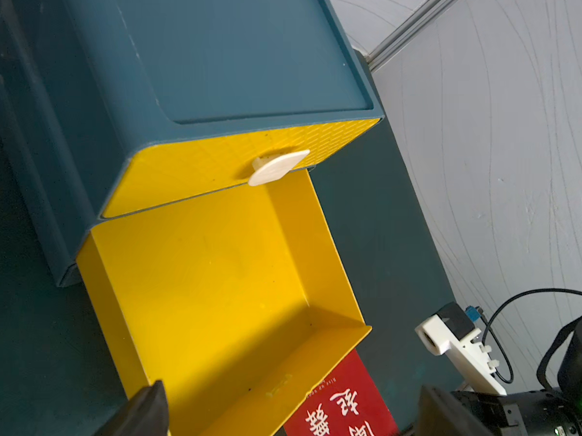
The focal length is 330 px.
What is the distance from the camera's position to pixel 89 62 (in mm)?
119

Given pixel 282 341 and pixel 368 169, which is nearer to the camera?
pixel 282 341

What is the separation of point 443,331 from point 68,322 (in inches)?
13.01

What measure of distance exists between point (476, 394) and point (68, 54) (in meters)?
0.379

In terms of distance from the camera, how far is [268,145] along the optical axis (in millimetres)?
170

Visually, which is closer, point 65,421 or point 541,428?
point 65,421

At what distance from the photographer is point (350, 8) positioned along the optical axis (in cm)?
66.6

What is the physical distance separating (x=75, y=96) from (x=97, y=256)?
0.079 m

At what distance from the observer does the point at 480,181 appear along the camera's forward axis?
68.7 cm

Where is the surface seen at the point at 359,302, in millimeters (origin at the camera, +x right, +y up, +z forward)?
(104, -119, 487)

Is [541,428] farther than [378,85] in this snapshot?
No

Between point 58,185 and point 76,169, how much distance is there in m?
0.038

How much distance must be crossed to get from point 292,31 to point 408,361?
0.487m

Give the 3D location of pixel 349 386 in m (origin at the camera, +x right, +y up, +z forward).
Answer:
(0.057, -0.154, 0.315)

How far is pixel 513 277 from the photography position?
2.152ft

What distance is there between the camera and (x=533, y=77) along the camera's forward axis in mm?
609

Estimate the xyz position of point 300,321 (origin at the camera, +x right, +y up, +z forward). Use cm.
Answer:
(1.0, -9.6, 32.2)

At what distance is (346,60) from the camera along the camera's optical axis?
9.31 inches

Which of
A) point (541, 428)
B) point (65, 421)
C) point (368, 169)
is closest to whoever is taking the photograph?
point (65, 421)

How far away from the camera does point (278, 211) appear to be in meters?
0.338

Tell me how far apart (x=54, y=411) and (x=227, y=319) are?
0.135m

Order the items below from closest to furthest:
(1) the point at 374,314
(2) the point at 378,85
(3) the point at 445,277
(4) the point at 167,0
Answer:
(4) the point at 167,0, (1) the point at 374,314, (3) the point at 445,277, (2) the point at 378,85

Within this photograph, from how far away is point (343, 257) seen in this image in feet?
1.635
